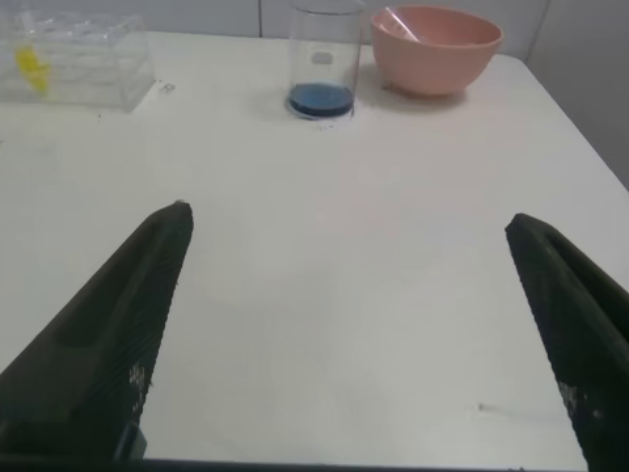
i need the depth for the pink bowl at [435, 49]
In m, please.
Somewhere near 0.429 metres.
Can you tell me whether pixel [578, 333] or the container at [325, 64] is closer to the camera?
Pixel [578, 333] is closer to the camera.
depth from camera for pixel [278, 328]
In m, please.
That's 0.256 metres.
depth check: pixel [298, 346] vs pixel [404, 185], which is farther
Farther: pixel [404, 185]
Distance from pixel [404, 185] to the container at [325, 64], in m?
Close to 0.149 metres.
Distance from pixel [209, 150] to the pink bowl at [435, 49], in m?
Best guess: 0.247 metres.
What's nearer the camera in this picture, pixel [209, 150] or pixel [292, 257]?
pixel [292, 257]
